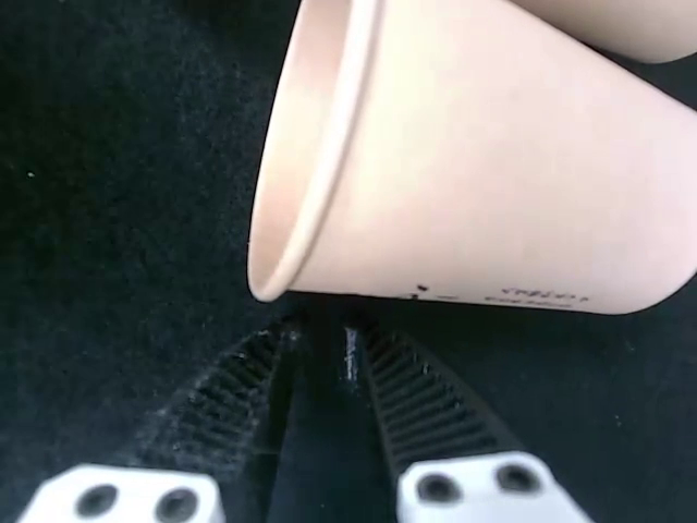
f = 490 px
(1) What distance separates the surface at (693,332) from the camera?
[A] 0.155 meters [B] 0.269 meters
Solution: A
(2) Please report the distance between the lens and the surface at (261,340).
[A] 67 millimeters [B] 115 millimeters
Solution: B
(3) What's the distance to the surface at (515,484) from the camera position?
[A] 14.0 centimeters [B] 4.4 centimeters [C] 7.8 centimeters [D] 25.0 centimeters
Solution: C
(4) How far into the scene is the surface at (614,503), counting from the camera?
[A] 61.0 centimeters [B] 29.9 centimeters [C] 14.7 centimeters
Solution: C
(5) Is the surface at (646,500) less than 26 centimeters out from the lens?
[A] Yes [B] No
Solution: A
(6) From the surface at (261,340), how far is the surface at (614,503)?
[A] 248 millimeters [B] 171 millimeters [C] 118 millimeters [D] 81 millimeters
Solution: C
